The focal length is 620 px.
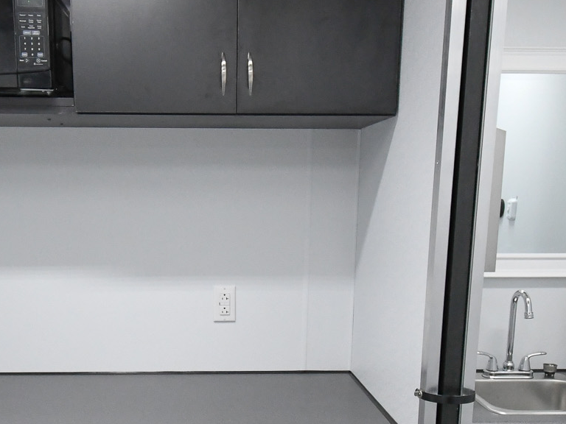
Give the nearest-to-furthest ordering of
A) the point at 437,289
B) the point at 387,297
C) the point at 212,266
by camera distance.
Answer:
the point at 437,289 < the point at 387,297 < the point at 212,266

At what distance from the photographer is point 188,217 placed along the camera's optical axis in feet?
6.83

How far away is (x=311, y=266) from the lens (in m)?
2.13

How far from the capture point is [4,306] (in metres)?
2.00

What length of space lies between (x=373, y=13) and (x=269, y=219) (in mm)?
696

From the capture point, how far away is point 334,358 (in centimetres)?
215

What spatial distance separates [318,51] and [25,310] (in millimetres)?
1242

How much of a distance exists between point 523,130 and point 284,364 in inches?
45.3

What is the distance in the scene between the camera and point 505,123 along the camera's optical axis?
91.1 inches

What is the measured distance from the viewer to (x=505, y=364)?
2.24 m

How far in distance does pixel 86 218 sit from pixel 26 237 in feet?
0.70

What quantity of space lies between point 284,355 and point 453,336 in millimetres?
812

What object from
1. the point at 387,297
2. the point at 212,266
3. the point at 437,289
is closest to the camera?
the point at 437,289

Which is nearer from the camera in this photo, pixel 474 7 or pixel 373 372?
pixel 474 7

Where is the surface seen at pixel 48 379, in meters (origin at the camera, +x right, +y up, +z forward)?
(-0.80, -0.57, 1.97)

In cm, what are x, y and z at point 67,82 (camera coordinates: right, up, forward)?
(-62, 36, 180)

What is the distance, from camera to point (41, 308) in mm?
2016

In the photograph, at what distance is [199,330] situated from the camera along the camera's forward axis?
6.87ft

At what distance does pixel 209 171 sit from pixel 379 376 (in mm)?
857

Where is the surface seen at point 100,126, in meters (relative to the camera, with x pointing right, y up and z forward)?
(-0.58, 0.26, 1.96)

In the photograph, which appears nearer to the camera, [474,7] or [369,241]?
[474,7]

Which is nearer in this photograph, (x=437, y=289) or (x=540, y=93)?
(x=437, y=289)

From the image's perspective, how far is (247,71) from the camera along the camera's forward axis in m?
1.72
